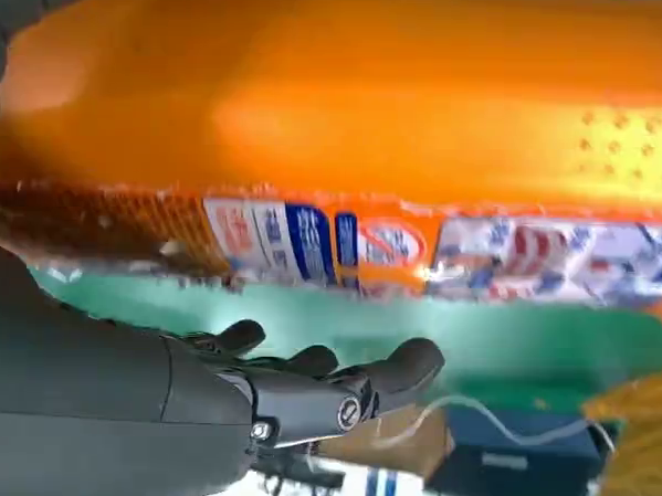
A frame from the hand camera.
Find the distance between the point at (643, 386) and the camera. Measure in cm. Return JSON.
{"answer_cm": 39.7}
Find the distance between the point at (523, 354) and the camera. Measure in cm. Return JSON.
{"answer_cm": 40.1}
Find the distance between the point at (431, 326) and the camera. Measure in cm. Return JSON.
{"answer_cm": 38.1}
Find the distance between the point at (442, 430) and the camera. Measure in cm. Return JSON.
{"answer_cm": 77.7}
